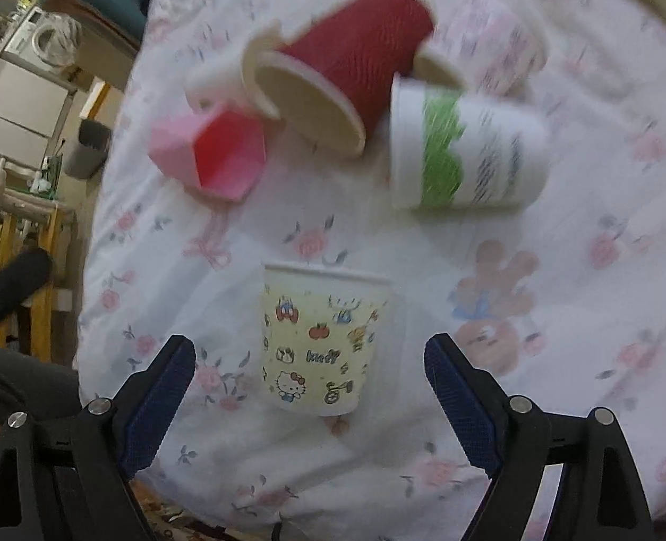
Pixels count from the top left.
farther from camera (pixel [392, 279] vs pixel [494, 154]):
pixel [392, 279]
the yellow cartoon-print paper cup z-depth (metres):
0.14
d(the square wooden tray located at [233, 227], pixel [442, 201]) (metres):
Not in the image
